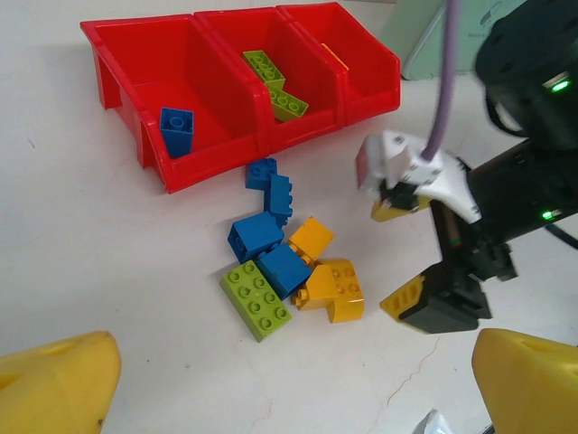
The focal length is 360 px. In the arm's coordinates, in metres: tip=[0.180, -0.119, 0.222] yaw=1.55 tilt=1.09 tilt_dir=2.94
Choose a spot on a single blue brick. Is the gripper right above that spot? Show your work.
Single blue brick: pixel (176, 131)
Spot straight below the gripper: (205, 422)
Offset right in the picture ≈ -0.064 m
Offset up in the picture ≈ 0.239 m
Picture right, in the arm's axes = (cos(yaw), sin(yaw)) = (cos(1.55), sin(1.55)) = (0.021, 1.000)
Picture up, in the arm's axes = (-sin(yaw), cos(yaw)) = (-1.000, 0.021)
Move = offset right · picture right + offset up · picture up = -0.064 · (0.021, 1.000) + 0.239 · (-1.000, 0.021) = (-0.240, -0.059) m
Goal = tip + move = (0.180, -0.119) + (-0.240, -0.059) = (-0.060, -0.178) m
Distance to move = √((-0.240)² + (-0.059)²) = 0.247 m
Lined up (within 0.02 m)? 0.247 ≥ 0.02, so no
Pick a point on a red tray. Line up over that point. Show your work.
Red tray: pixel (208, 163)
Spot straight below the gripper: (205, 422)
Offset right in the picture ≈ -0.028 m
Offset up in the picture ≈ 0.213 m
Picture right, in the arm's axes = (cos(yaw), sin(yaw)) = (cos(1.55), sin(1.55)) = (0.021, 1.000)
Picture up, in the arm's axes = (-sin(yaw), cos(yaw)) = (-1.000, 0.021)
Move = offset right · picture right + offset up · picture up = -0.028 · (0.021, 1.000) + 0.213 · (-1.000, 0.021) = (-0.214, -0.024) m
Goal = tip + move = (0.180, -0.119) + (-0.214, -0.024) = (-0.034, -0.143) m
Distance to move = √((-0.214)² + (-0.024)²) = 0.215 m
Lined up before the move (within 0.02 m)? 0.215 ≥ 0.02, so no
